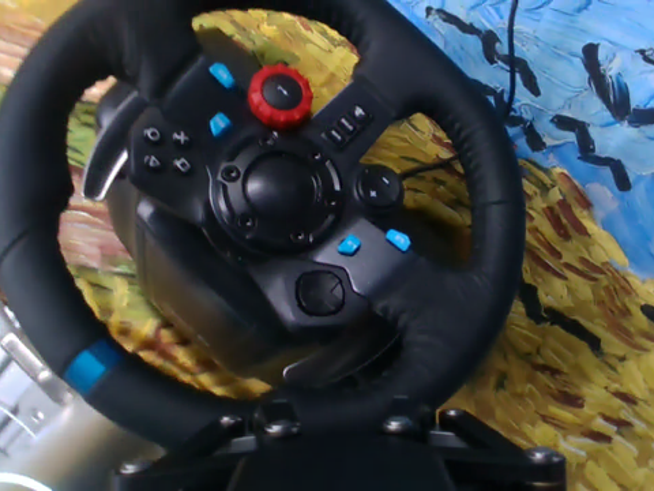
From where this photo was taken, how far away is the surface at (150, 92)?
315 millimeters
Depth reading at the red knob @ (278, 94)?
328 millimeters
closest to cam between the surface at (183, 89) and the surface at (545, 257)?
The surface at (183, 89)
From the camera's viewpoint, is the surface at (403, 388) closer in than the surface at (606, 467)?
Yes
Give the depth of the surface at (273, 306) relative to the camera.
313 millimeters
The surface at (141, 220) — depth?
374 millimeters
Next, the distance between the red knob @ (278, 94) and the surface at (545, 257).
240 millimeters
